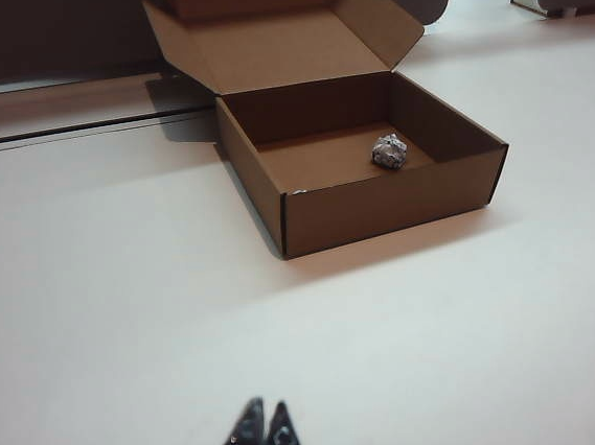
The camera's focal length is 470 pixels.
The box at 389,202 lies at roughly 0.381 metres from the camera.
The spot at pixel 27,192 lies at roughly 0.450 metres from the camera.
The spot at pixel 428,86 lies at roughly 0.648 metres from the camera.
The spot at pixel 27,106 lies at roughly 0.592 metres from the camera.
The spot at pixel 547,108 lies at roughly 0.596 metres from the camera.
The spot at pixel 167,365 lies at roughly 0.302 metres from the camera.
